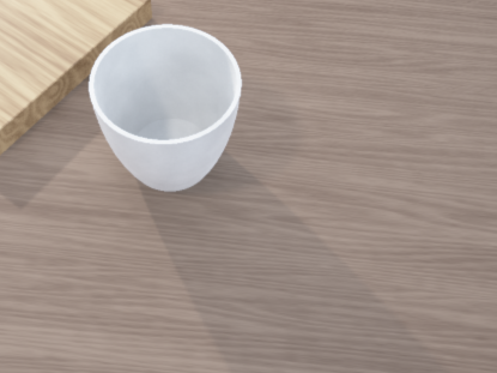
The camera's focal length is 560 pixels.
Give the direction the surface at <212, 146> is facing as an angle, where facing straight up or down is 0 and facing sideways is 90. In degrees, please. Approximately 85 degrees
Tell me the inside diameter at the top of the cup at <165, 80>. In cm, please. Approximately 9 centimetres
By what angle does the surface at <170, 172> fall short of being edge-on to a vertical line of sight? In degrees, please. Approximately 8 degrees
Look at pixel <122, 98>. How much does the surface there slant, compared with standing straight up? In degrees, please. Approximately 11 degrees
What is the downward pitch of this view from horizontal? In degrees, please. Approximately 61 degrees
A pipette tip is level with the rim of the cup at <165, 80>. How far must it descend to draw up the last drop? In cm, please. Approximately 9 centimetres
